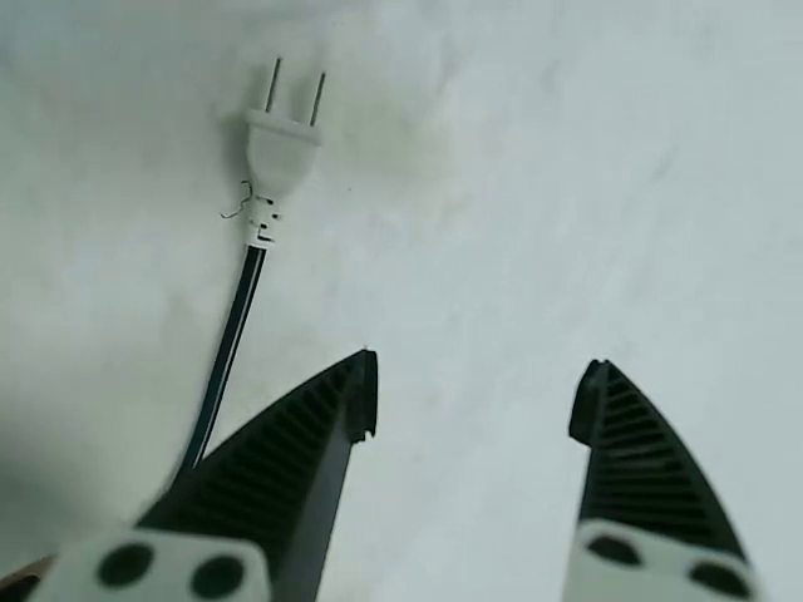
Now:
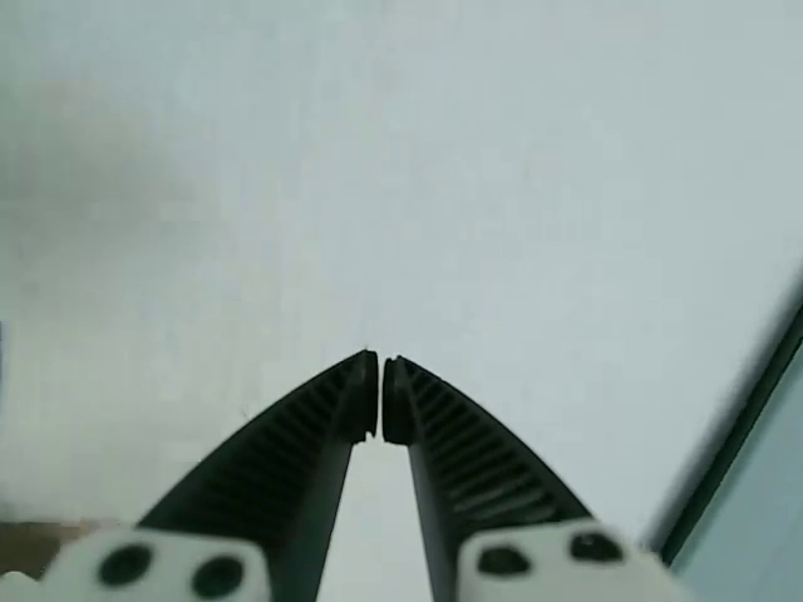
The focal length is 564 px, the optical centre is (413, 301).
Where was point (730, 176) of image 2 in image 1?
out of view
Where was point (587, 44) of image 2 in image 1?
out of view
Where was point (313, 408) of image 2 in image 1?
on the gripper
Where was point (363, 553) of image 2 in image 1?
out of view
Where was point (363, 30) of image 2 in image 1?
[650, 236]
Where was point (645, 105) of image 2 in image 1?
out of view
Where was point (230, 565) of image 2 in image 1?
on the gripper
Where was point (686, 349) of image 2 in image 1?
out of view
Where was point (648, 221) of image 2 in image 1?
out of view
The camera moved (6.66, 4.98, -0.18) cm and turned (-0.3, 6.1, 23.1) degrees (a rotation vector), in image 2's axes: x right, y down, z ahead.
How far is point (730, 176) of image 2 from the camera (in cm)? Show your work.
Same point in image 1: out of view, so can't triangulate
Depth: about 28.3 cm
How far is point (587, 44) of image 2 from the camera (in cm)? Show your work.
Same point in image 1: out of view, so can't triangulate
Depth: about 24.6 cm
